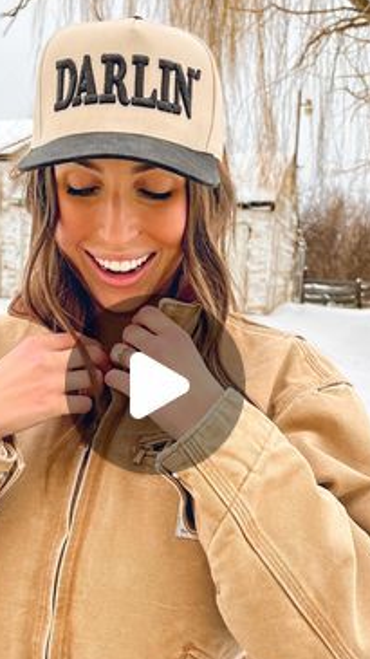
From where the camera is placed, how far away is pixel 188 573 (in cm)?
77

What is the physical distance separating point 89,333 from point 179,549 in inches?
11.9

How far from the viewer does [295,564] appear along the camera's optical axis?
67cm

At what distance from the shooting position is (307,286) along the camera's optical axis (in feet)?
70.1

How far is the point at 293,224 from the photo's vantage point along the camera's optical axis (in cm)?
1753

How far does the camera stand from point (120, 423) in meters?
0.84

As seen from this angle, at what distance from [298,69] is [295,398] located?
2784 mm

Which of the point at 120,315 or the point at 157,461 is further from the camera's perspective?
the point at 120,315

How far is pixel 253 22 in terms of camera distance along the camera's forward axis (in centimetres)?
293

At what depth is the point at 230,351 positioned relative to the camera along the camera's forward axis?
2.81ft

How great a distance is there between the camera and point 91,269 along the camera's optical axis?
0.87 metres

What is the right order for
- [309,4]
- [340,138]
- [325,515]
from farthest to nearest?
[340,138] → [309,4] → [325,515]

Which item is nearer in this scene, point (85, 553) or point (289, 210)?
point (85, 553)

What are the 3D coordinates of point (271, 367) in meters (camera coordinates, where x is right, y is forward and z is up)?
(0.10, 0.87, -0.05)

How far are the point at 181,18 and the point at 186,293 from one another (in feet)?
6.94

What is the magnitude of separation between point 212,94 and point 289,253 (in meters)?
17.3

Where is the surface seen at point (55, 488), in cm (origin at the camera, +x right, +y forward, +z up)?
(-15, 82, -19)

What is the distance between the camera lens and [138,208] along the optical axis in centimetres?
84

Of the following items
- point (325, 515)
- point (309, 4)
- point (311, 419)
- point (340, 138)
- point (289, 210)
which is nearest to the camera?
point (325, 515)

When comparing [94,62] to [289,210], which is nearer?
[94,62]

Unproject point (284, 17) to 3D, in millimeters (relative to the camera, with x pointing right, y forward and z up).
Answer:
(403, 3052, 1272)

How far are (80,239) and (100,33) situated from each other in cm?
24

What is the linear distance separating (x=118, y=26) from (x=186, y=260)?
0.28 meters
